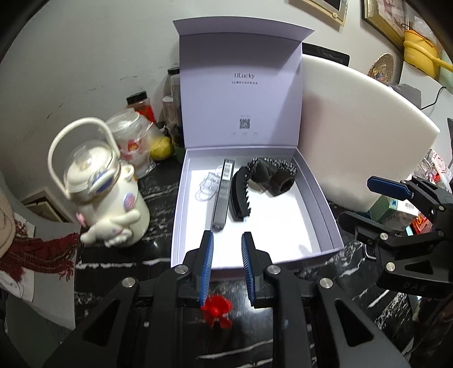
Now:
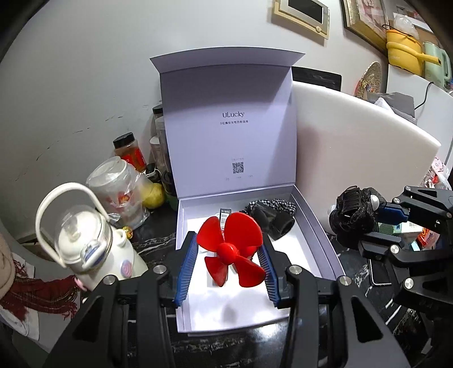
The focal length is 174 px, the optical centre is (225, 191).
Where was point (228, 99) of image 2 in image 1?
[240, 62]
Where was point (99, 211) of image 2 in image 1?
[111, 146]
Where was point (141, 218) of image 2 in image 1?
[147, 169]
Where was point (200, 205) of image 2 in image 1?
[206, 157]
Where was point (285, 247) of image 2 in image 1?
[283, 207]
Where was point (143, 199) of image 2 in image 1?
[151, 149]
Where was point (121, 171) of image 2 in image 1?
[134, 120]
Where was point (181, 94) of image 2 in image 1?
[198, 54]
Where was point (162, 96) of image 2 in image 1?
[180, 56]
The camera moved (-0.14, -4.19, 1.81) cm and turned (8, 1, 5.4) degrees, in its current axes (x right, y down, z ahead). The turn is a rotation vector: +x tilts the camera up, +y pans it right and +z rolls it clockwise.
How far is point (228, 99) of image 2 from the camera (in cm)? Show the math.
Match in image 1: (240, 62)
Lens distortion: too large to triangulate
Depth ≈ 25.0 cm
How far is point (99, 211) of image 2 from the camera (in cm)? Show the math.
Match in image 1: (111, 146)
Lens distortion: too large to triangulate
Depth ≈ 16.9 cm
